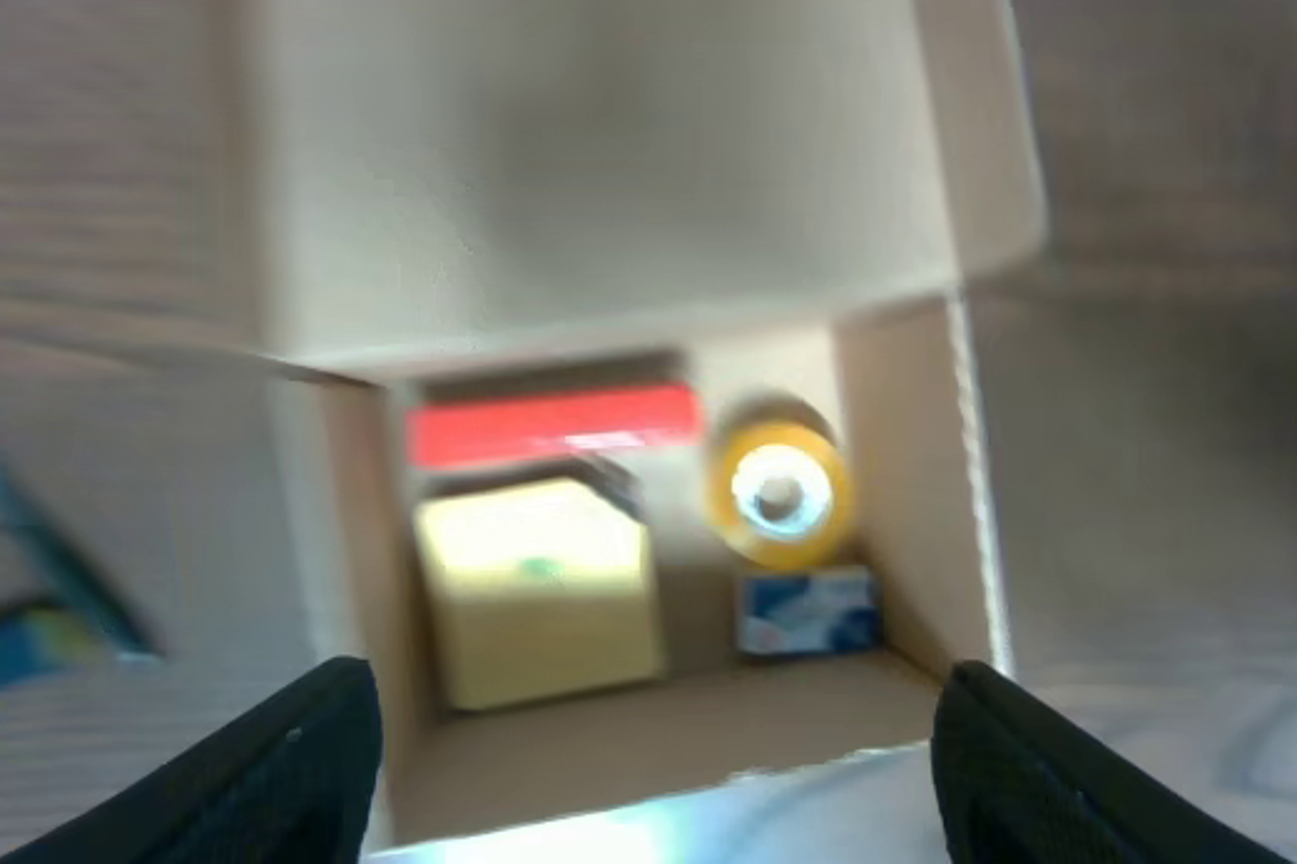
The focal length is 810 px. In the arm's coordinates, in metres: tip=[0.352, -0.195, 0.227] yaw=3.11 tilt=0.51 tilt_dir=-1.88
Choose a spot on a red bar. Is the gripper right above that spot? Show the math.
Red bar: pixel (553, 427)
Spot straight below the gripper: (561, 525)
Gap right in the image ≈ -0.004 m
Gap up in the image ≈ 0.037 m
Image right, in the arm's axes = (cos(yaw), sin(yaw)) = (cos(3.11), sin(3.11)) = (-1.000, 0.032)
Image up, in the arm's axes = (-sin(yaw), cos(yaw)) = (-0.032, -1.000)
Move = gap right × image right + gap up × image up = -0.004 × (-1.000, 0.032) + 0.037 × (-0.032, -1.000) = (0.003, -0.037) m
New position = tip + move = (0.352, -0.195) + (0.003, -0.037) = (0.355, -0.232) m
Length of the move = √(0.003² + (-0.037)²) = 0.037 m
Lined up (within 0.02 m)? 0.037 ≥ 0.02, so no
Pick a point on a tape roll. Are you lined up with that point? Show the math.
Tape roll: pixel (780, 479)
Spot straight below the gripper: (561, 525)
Gap right in the image ≈ 0.085 m
Gap up in the image ≈ 0.018 m
Image right, in the arm's axes = (cos(yaw), sin(yaw)) = (cos(3.11), sin(3.11)) = (-1.000, 0.032)
Image up, in the arm's axes = (-sin(yaw), cos(yaw)) = (-0.032, -1.000)
Move = gap right × image right + gap up × image up = 0.085 × (-1.000, 0.032) + 0.018 × (-0.032, -1.000) = (-0.086, -0.015) m
New position = tip + move = (0.352, -0.195) + (-0.086, -0.015) = (0.266, -0.210) m
Length of the move = √((-0.086)² + (-0.015)²) = 0.087 m
Lined up (within 0.02 m)? 0.087 ≥ 0.02, so no
